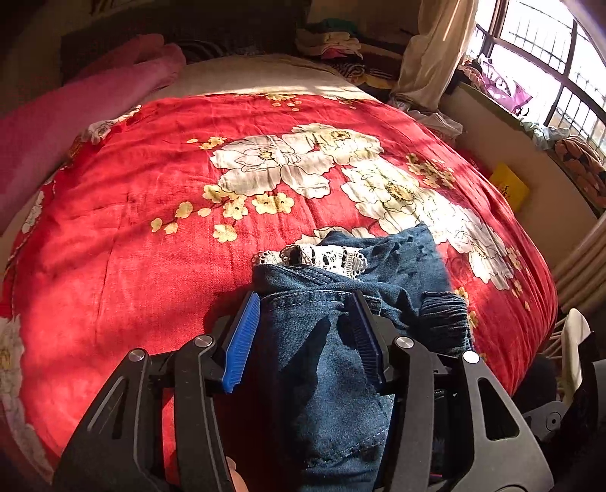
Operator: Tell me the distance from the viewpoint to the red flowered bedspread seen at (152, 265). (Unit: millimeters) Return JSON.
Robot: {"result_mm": 179}
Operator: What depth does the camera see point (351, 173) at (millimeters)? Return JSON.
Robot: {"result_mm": 309}
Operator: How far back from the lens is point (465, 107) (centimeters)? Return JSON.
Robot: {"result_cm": 123.4}
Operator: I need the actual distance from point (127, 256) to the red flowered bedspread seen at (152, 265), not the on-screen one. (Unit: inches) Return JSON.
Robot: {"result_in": 1.4}
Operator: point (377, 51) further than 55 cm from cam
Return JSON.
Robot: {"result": true}
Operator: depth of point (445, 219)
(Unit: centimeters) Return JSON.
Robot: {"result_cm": 27.7}
